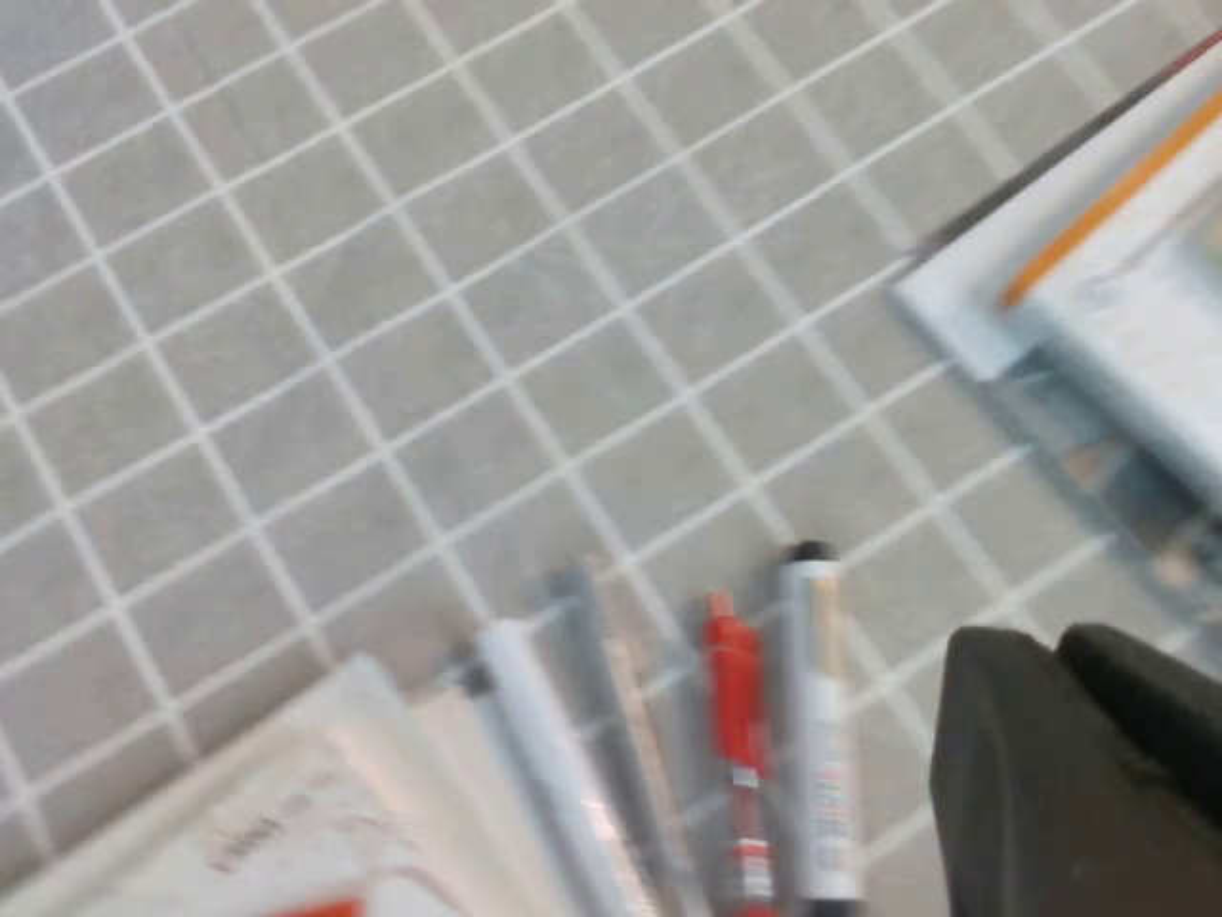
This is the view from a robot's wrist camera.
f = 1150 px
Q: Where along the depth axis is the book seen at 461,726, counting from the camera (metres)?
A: around 0.356 meters
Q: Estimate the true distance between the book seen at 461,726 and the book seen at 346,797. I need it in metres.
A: around 0.047 meters
